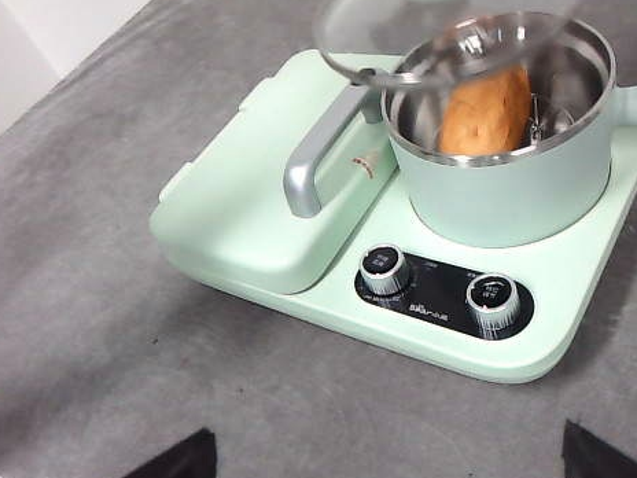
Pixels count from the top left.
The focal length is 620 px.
If arms enter from the left and right edges of the photo and the nearer arm always does the grasp, should the right arm take the orange-brown potato?
Yes.
For a grab at the centre of this view, which way would the grab be too far relative to the orange-brown potato, left or right?
Left.
